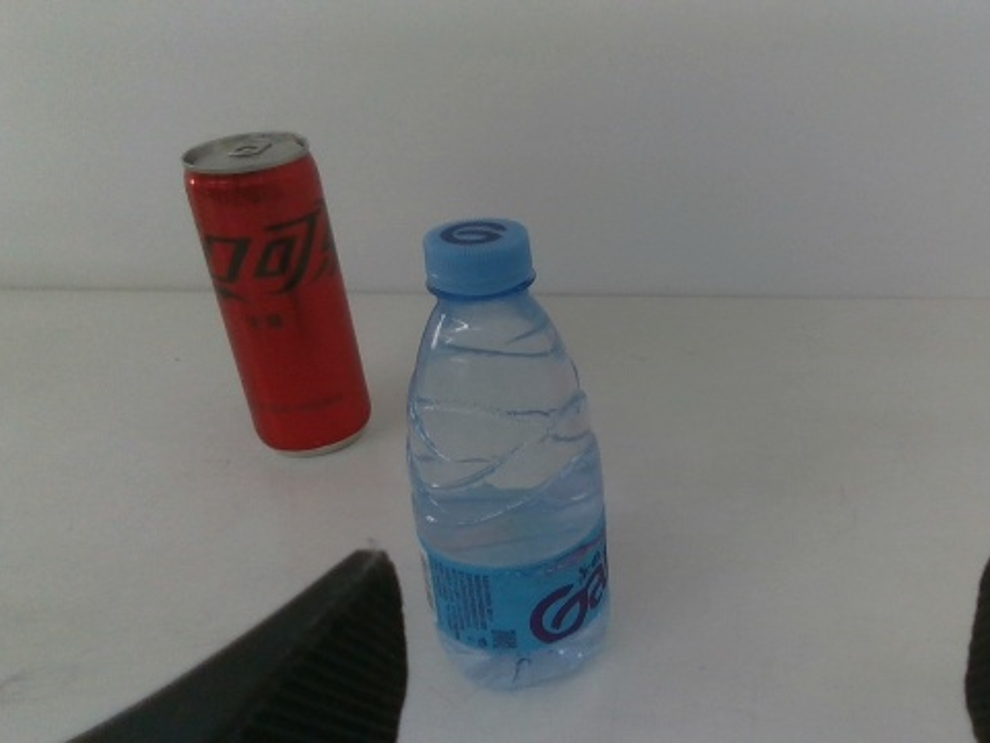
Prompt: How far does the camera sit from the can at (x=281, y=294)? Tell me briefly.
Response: I'd say 43.1 cm.

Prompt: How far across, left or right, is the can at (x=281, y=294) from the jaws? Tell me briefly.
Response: Estimate: 17.2 cm to the left.

